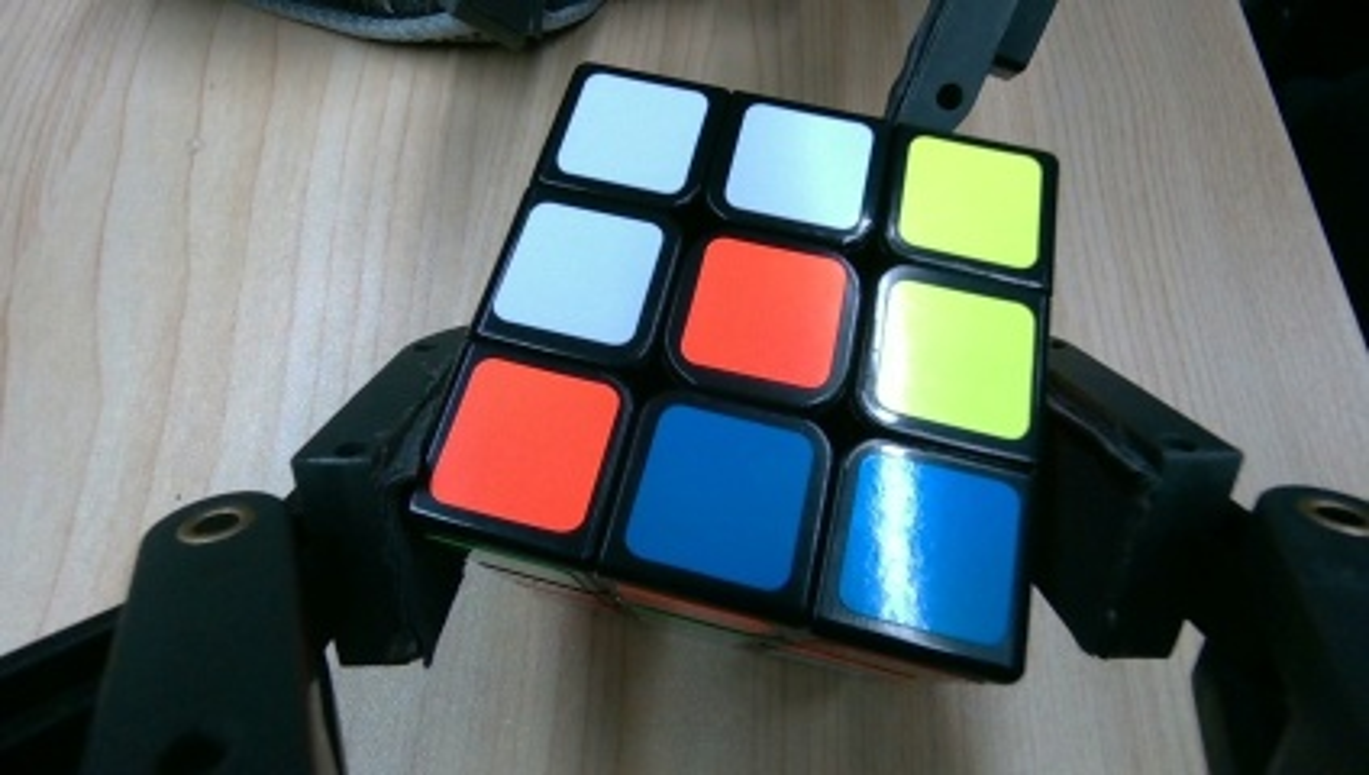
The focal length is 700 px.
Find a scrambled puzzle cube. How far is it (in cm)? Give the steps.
Pixel: (737, 440)
Edges: (480, 317), (1038, 428)
Apparent span = √((1038 − 480)² + (428 − 317)²) = 569 px
Real span ≈ 5.1 cm
Distance from the camera = focal length × real span ÷ apparent span = 700 × 5.1 ÷ 569 = 6.3 cm
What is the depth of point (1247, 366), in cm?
12.9
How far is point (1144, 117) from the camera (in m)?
0.153
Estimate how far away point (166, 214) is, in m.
0.141
